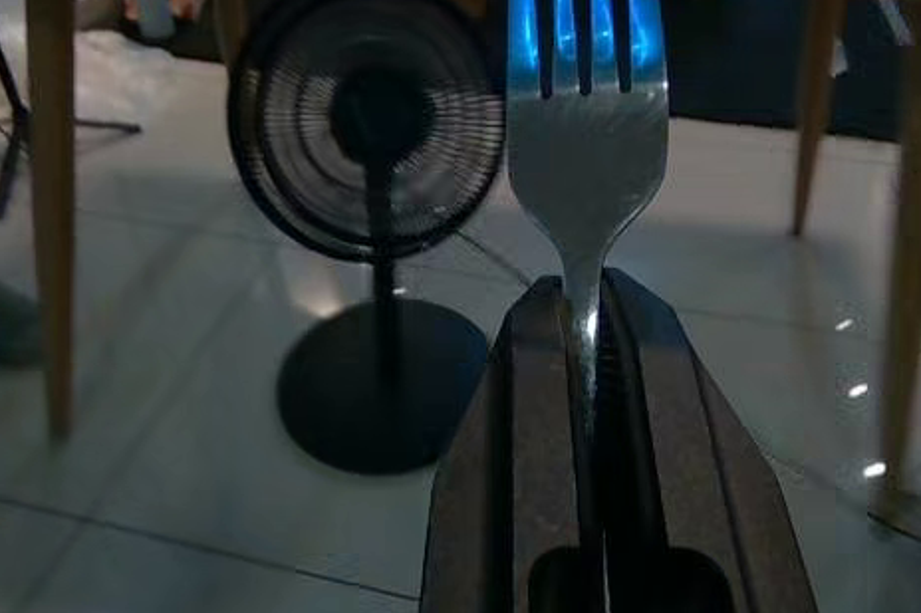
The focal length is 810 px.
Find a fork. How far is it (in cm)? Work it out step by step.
Pixel: (586, 149)
Edges: (513, 183), (662, 180)
Span in pixels = √((662 - 513)² + (183 - 180)²) = 149 px
Real span ≈ 2.2 cm
Distance from the camera = focal length · real span / span in pixels = 810 · 2.2 / 149 = 12.0 cm
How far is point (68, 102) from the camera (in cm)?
86.8
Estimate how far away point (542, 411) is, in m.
0.077
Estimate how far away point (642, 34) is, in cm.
12.4
